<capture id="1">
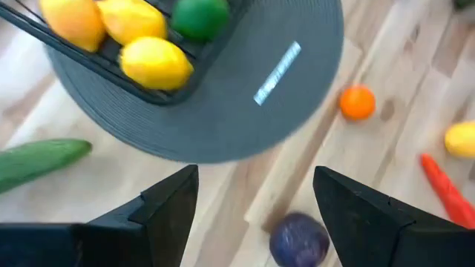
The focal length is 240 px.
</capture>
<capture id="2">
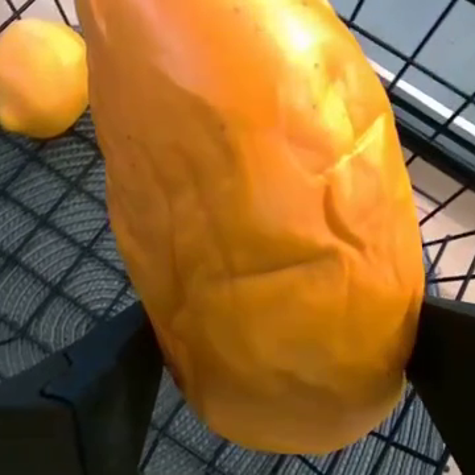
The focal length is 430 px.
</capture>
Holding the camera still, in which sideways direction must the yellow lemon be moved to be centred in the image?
Right

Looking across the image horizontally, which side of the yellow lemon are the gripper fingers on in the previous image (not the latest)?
Right

